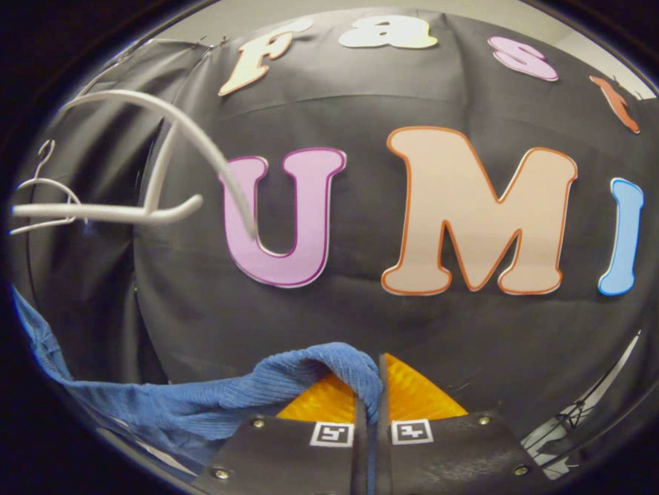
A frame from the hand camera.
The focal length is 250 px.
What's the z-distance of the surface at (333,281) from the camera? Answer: 39.2 cm
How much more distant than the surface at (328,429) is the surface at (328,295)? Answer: 33.6 cm
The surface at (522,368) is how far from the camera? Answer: 28.2 cm
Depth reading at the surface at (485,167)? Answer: 28.8 cm
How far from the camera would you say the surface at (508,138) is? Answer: 27.4 cm
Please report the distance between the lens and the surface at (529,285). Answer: 28.7 cm
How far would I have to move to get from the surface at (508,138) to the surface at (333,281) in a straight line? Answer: 41.3 cm
